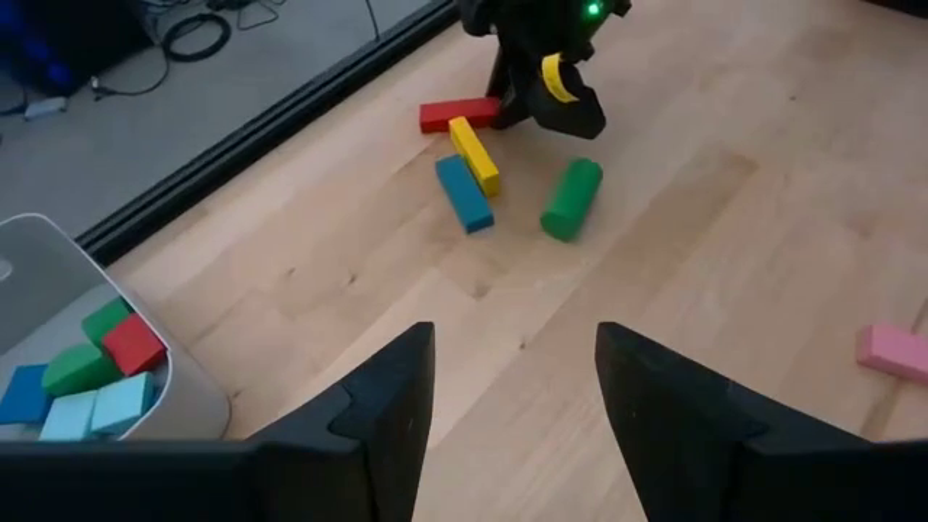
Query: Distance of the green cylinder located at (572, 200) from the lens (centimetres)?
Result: 35.1 centimetres
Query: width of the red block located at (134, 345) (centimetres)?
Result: 2.9 centimetres
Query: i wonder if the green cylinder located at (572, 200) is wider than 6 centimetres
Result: no
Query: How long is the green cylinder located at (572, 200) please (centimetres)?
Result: 6.7 centimetres
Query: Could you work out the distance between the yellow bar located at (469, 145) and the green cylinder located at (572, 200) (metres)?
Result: 0.102 metres
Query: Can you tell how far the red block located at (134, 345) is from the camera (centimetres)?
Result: 31.5 centimetres
